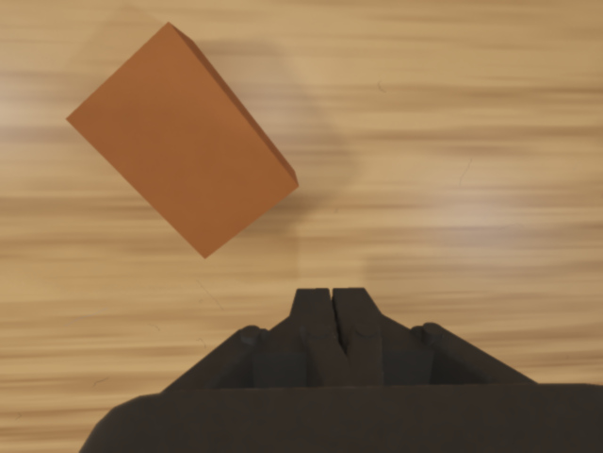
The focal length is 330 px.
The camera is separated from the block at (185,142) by 8cm.
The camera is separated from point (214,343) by 13cm.
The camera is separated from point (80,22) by 9cm.
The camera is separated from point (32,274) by 12cm.
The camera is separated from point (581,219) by 12cm.
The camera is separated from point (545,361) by 15cm.
